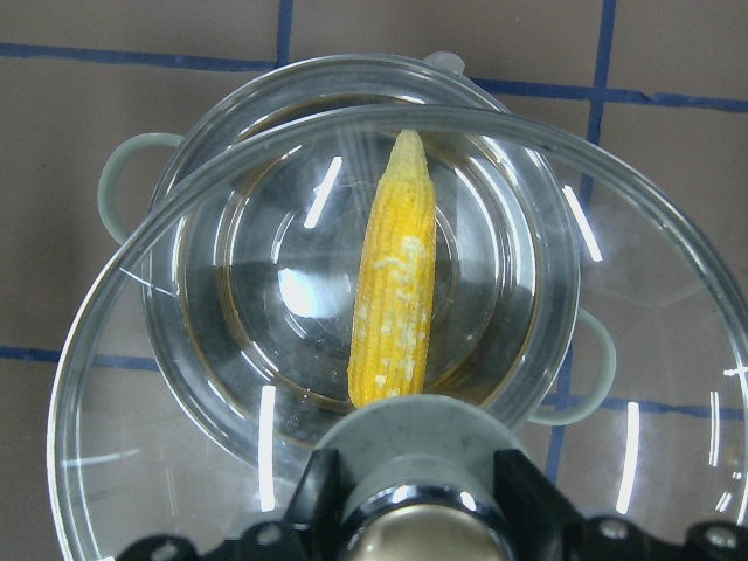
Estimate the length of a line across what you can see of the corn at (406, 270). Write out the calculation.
Actual span ≈ 4.6 cm
Edge pixels: (361, 266), (434, 273)
Span in pixels = √((434 − 361)² + (273 − 266)²) = 73 px
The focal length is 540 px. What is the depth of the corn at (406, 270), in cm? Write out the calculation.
Depth = focal length × actual span / span in pixels = 540 × 4.6 / 73 = 34.0 cm
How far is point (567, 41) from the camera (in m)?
0.406
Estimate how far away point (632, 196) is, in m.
0.185
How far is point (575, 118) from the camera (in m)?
0.413
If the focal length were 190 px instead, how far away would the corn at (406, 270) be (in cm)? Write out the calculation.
Depth = focal length × actual span / span in pixels = 190 × 4.6 / 73 = 12.0 cm
